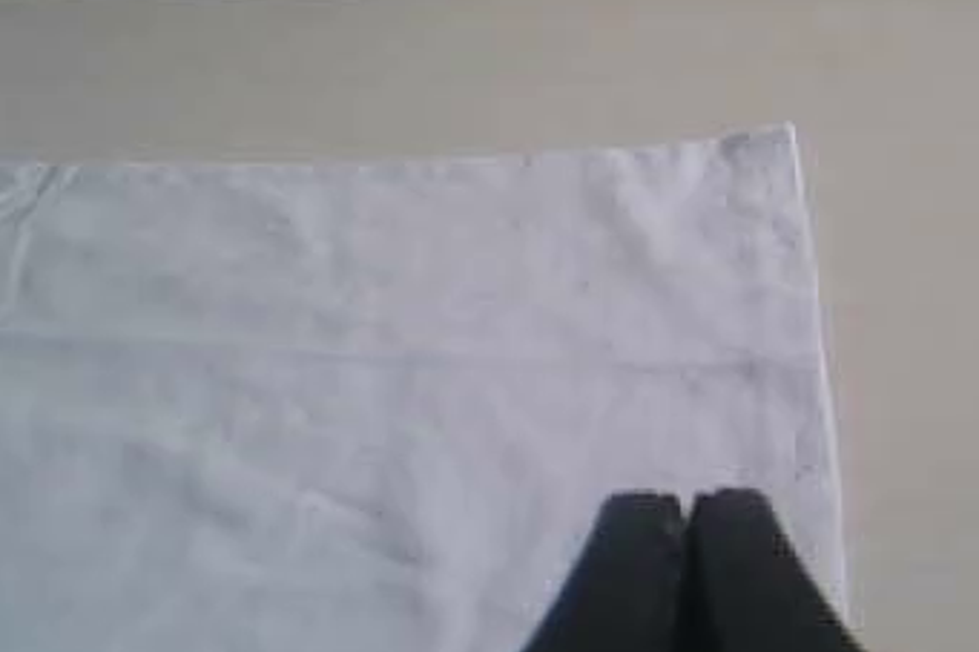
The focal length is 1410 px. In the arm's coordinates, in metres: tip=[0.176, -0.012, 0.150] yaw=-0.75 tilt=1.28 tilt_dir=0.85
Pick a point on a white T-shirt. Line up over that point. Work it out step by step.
White T-shirt: at (254, 435)
Going straight down, the gripper lands: below the picture
Error right in the picture ≈ -0.135 m
Error up in the picture ≈ 0.213 m
Picture right, in the arm's axes = (cos(yaw), sin(yaw)) = (cos(-0.75), sin(-0.75)) = (0.732, -0.682)
Picture up, in the arm's axes = (-sin(yaw), cos(yaw)) = (0.682, 0.732)
Move = error right * picture right + error up * picture up = -0.135 * (0.732, -0.682) + 0.213 * (0.682, 0.732) = (0.046, 0.248) m
Target = tip + move = (0.176, -0.012) + (0.046, 0.248) = (0.222, 0.236) m
Length of the move = sqrt(0.046^2 + 0.248^2) = 0.252 m
Lined up before moving (within 0.02 m)? 0.252 >= 0.02, so no
